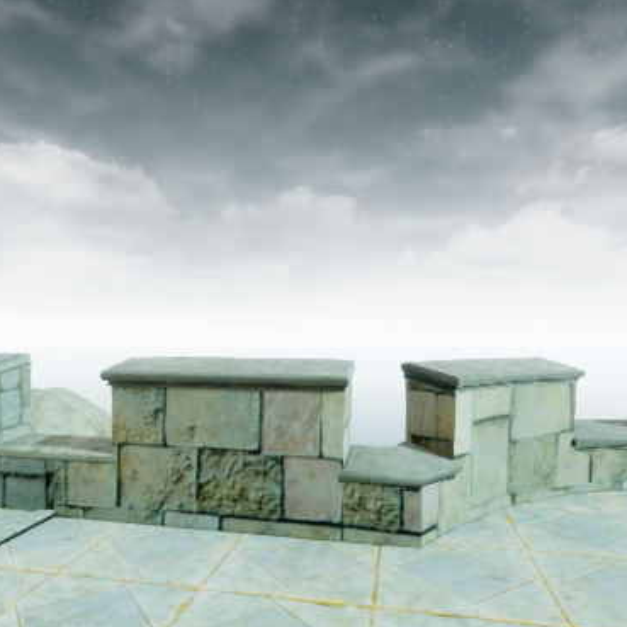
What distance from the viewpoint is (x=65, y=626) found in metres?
3.19

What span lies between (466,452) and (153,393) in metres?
3.04

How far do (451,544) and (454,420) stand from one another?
1.10 m

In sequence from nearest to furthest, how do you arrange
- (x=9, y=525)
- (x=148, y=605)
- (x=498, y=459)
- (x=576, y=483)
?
(x=148, y=605) < (x=9, y=525) < (x=498, y=459) < (x=576, y=483)

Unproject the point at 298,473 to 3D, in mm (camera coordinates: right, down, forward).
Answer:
(-145, 1462, 4756)

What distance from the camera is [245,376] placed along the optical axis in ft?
15.8

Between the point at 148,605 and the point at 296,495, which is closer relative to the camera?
the point at 148,605

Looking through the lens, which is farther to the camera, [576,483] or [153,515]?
[576,483]

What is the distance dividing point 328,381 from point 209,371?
3.67ft

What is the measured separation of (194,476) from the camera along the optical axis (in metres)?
4.92

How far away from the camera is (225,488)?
4.86 m

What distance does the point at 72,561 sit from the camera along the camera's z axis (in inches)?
162

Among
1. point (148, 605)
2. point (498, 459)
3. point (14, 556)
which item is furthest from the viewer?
point (498, 459)

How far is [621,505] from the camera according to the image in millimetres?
5878

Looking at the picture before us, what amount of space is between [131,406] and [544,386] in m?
4.40

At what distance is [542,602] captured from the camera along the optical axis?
368 cm

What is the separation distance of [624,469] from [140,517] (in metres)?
5.53

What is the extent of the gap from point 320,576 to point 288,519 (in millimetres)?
840

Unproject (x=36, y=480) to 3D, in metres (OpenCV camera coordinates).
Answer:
(-2.76, 1.69, 5.18)

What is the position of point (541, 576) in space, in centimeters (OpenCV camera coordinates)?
(172, 203, 407)

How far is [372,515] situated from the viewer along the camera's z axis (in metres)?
4.64

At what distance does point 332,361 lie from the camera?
5238mm
